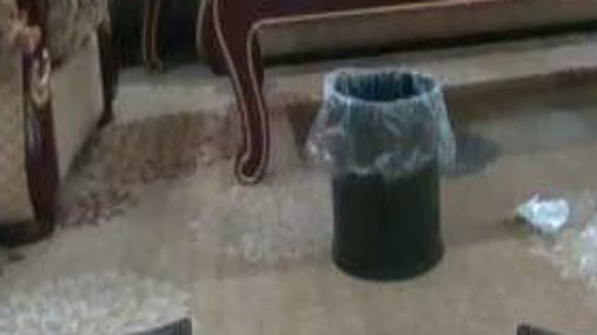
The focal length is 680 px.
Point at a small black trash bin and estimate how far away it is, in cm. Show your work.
Position in the image: (384, 173)
Edge pixels: (330, 173), (444, 173)
Apparent span = 444 - 330 = 114 px
Physical span ≈ 21.2 cm
Depth = focal length × physical span / apparent span = 680 × 21.2 / 114 = 126.5 cm
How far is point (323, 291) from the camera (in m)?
1.245
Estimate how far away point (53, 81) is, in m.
1.654
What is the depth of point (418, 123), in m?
1.232
